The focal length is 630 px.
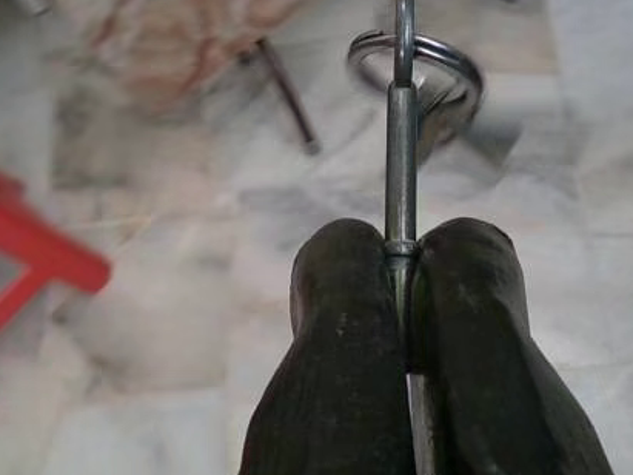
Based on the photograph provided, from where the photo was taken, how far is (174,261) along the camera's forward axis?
1.064m

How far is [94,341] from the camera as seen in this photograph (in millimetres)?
1036

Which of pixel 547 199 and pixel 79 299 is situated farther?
pixel 79 299

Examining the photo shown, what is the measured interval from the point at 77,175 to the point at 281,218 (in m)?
0.432

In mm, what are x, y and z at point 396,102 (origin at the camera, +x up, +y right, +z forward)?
(24, 14, 111)

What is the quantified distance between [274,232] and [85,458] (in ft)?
1.473

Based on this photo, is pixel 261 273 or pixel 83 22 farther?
pixel 261 273

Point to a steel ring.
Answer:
(413,68)

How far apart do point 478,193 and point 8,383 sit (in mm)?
822

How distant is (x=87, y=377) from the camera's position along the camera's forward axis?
1.011 metres

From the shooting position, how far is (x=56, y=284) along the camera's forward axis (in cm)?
110.4

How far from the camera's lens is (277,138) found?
1.124 metres

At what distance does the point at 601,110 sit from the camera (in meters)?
0.990

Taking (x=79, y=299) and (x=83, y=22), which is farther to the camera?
(x=79, y=299)

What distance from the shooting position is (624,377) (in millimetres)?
815

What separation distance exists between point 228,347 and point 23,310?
0.392m

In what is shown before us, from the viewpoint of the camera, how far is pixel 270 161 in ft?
3.626

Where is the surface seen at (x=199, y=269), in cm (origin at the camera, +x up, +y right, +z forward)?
(-5.3, -19.2, 104.4)
